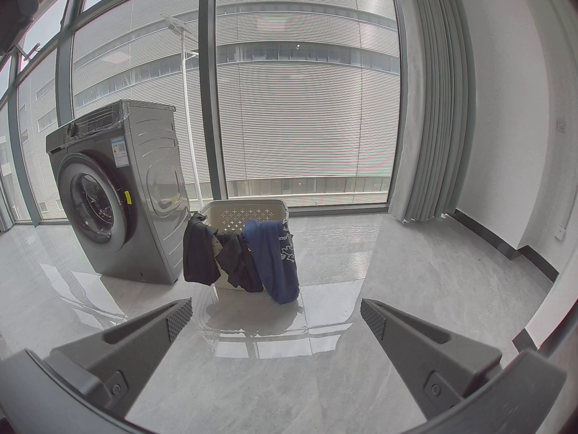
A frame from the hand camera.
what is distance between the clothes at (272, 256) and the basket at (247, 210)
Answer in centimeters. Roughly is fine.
32 centimeters
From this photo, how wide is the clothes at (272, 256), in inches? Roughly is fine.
6 inches
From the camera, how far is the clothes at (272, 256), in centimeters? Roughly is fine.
63 centimeters
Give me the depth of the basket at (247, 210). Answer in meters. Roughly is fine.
0.88 meters
